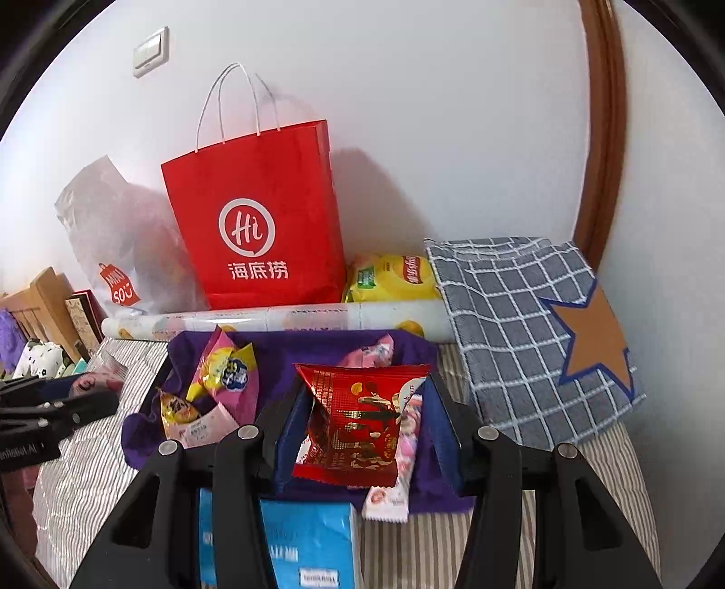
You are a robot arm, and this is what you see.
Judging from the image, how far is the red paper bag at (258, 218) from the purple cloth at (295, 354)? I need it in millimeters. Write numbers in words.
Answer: one hundred eighty millimetres
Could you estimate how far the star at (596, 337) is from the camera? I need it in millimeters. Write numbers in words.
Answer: two hundred eighty millimetres
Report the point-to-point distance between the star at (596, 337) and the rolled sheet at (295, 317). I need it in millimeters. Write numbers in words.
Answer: four hundred eight millimetres
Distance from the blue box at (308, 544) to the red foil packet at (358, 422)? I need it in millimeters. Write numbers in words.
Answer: one hundred thirty-two millimetres
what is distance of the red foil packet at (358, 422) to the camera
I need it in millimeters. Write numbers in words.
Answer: one hundred one millimetres
